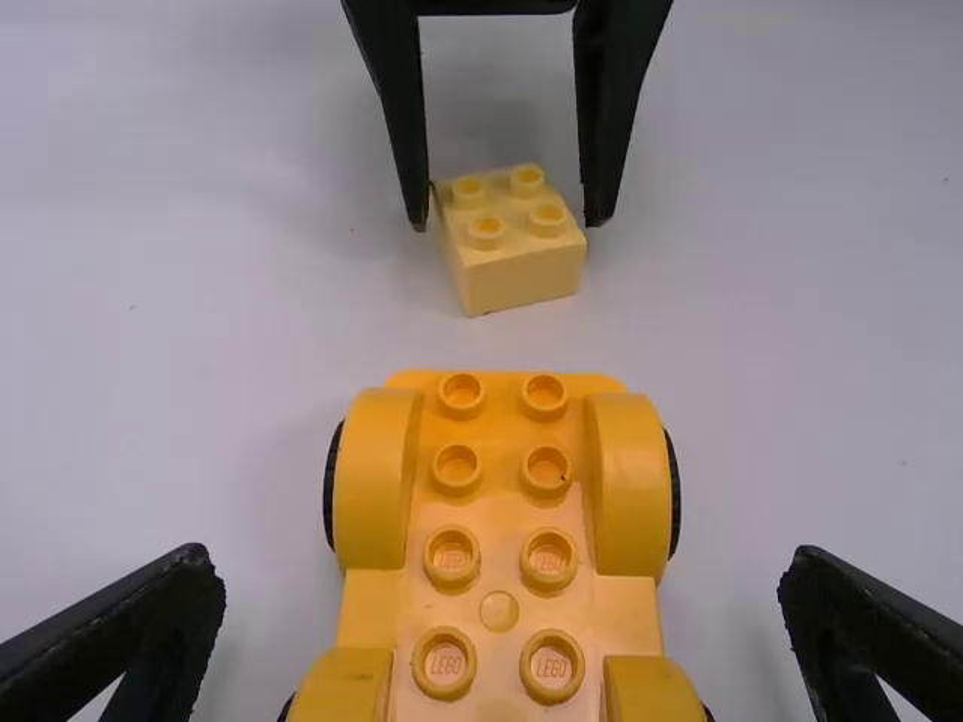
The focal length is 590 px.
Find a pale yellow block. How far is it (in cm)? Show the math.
Location: (509, 233)
Endpoints: (497, 170), (526, 304)
Span in the image = √((526 − 497)² + (304 − 170)²) = 137 px
Actual span ≈ 3.7 cm
Depth = focal length × actual span ÷ span in the image = 590 × 3.7 ÷ 137 = 15.9 cm
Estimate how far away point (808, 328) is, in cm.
15.6
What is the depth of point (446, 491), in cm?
10.3
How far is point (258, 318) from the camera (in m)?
0.157
